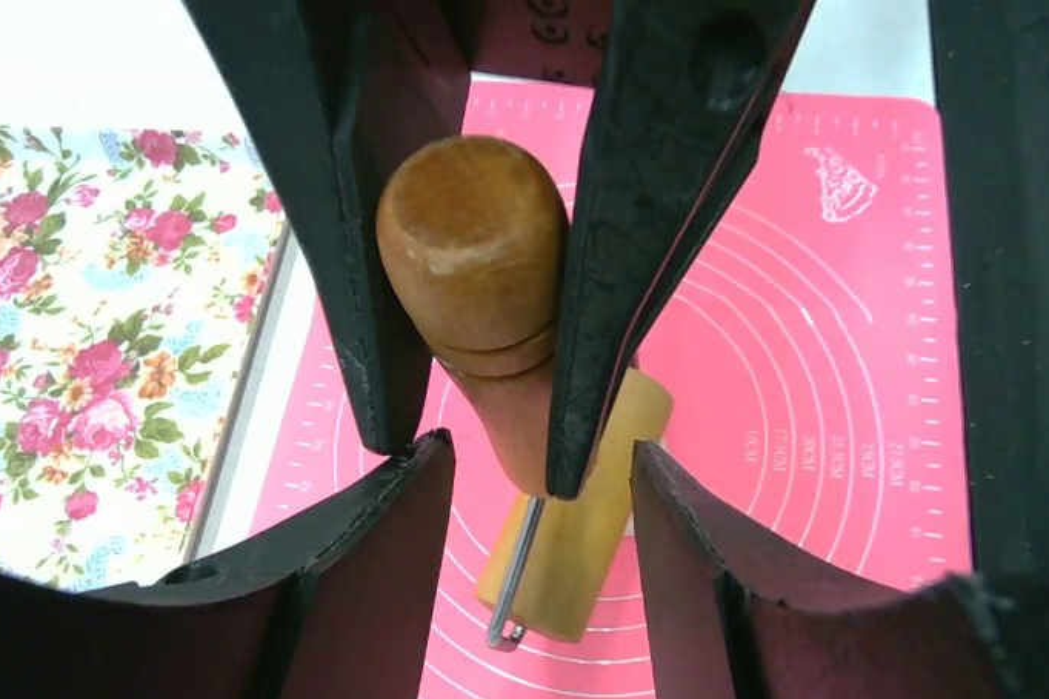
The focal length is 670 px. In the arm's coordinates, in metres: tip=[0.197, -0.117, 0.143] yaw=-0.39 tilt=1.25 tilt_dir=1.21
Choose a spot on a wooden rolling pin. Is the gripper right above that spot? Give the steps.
Wooden rolling pin: pixel (471, 227)
Where the gripper would land: (538, 453)
Gap right in the image ≈ -0.002 m
Gap up in the image ≈ 0.012 m
Image right, in the arm's axes = (cos(yaw), sin(yaw)) = (cos(-0.39), sin(-0.39)) = (0.925, -0.380)
Image up, in the arm's axes = (-sin(yaw), cos(yaw)) = (0.380, 0.925)
Move = gap right × image right + gap up × image up = -0.002 × (0.925, -0.380) + 0.012 × (0.380, 0.925) = (0.003, 0.012) m
Target = tip + move = (0.197, -0.117) + (0.003, 0.012) = (0.200, -0.105) m
Distance to move = √(0.003² + 0.012²) = 0.012 m
Lined up (within 0.02 m)? 0.012 < 0.02, so yes
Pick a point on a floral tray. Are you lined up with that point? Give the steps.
Floral tray: pixel (96, 234)
Where the gripper would land: (538, 453)
Gap right in the image ≈ -0.262 m
Gap up in the image ≈ 0.159 m
Image right, in the arm's axes = (cos(yaw), sin(yaw)) = (cos(-0.39), sin(-0.39)) = (0.925, -0.380)
Image up, in the arm's axes = (-sin(yaw), cos(yaw)) = (0.380, 0.925)
Move = gap right × image right + gap up × image up = -0.262 × (0.925, -0.380) + 0.159 × (0.380, 0.925) = (-0.182, 0.247) m
Target = tip + move = (0.197, -0.117) + (-0.182, 0.247) = (0.015, 0.130) m
Distance to move = √((-0.182)² + 0.247²) = 0.307 m
Lined up (within 0.02 m)? 0.307 ≥ 0.02, so no
